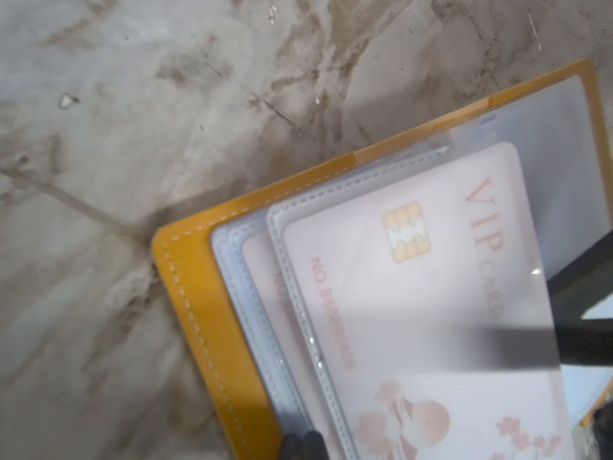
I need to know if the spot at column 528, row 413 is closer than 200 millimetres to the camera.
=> Yes
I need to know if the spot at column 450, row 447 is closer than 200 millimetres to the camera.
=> Yes
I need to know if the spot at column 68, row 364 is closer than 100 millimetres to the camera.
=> Yes
